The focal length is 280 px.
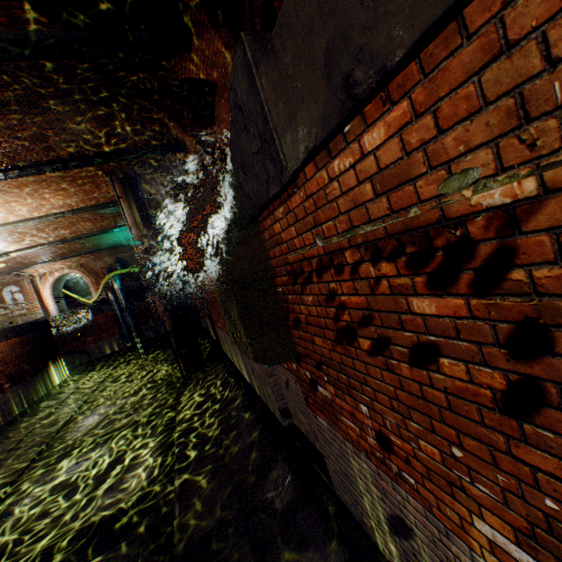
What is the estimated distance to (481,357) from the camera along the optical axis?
1114 mm

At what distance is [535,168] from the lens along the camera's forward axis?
0.78 m

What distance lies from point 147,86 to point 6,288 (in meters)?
26.9

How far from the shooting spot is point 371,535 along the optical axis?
9.70 ft

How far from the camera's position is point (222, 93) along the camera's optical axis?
350 inches

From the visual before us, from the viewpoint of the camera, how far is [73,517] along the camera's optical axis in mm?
6543

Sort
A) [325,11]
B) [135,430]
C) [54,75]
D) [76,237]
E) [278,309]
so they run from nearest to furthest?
[325,11], [278,309], [54,75], [135,430], [76,237]

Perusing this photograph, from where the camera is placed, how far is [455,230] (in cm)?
104

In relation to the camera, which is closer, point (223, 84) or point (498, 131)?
point (498, 131)

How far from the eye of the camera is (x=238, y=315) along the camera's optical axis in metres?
6.05

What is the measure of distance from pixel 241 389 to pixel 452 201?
8.38 metres

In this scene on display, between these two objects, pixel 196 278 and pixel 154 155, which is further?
pixel 196 278

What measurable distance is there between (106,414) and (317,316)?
14446mm

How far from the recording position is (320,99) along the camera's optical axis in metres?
1.38

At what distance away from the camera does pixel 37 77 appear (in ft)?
21.6

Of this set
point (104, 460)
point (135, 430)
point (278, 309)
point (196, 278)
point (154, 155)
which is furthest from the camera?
point (196, 278)

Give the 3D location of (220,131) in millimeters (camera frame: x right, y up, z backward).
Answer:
(-2192, 5457, -10242)

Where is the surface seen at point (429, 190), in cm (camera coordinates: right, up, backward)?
(57, 35, -108)

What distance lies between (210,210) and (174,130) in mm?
5921

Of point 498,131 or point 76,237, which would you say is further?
point 76,237

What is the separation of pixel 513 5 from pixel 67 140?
467 inches

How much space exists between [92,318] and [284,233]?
2812 cm

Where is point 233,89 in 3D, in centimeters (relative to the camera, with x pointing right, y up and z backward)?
(-38, 151, -222)
